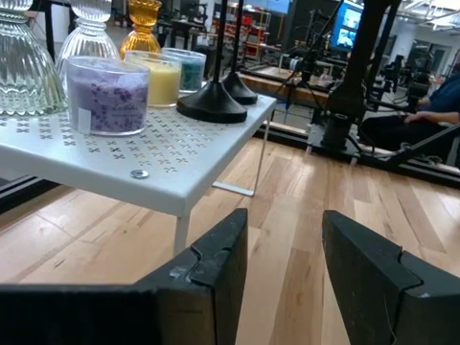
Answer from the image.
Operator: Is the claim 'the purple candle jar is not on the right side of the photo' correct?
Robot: yes
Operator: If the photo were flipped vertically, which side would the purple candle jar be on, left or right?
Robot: left
